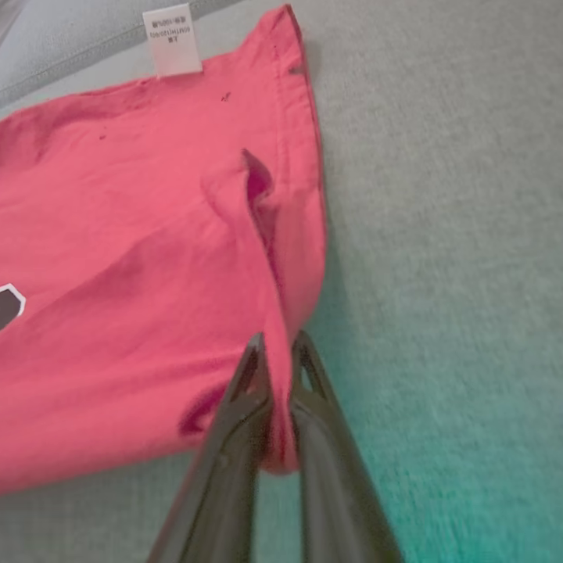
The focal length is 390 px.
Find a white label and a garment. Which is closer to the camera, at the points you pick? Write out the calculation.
White label: at (168, 22), depth: about 20.9 cm
Garment: at (29, 317), depth: about 15.9 cm
Comparison: 15.9 < 20.9
Answer: garment
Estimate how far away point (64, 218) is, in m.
0.191
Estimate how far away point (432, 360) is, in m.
0.118
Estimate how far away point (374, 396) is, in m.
0.119
